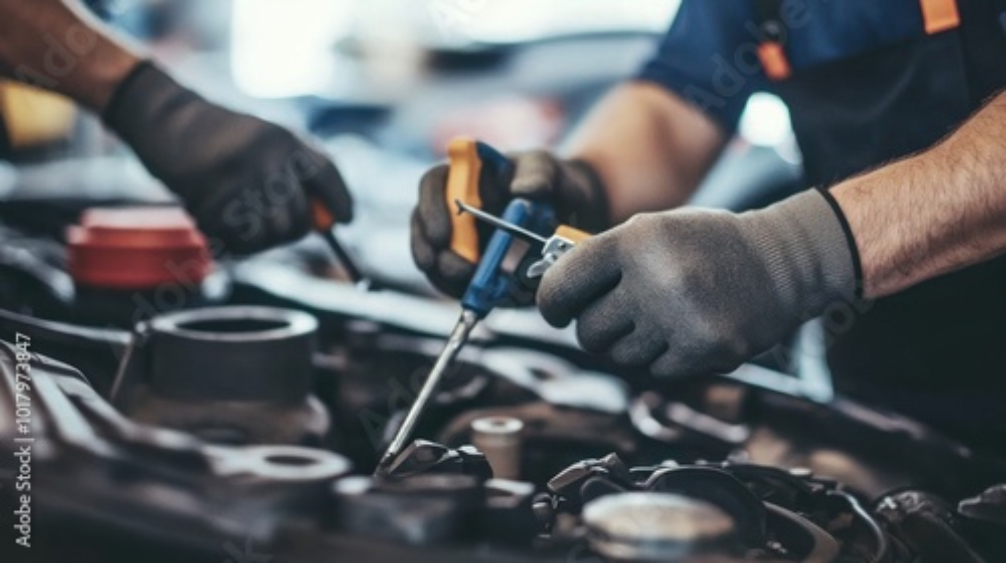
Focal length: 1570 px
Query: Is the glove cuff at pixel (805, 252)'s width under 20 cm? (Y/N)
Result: Y
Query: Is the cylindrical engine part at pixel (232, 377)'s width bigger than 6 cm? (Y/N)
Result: Y
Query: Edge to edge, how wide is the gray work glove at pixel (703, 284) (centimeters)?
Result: 9.5 cm
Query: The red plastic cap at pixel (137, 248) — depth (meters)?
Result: 1.201 m
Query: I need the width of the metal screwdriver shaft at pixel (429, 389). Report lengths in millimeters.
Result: 8 mm
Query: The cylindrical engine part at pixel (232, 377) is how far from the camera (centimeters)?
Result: 97.0 cm
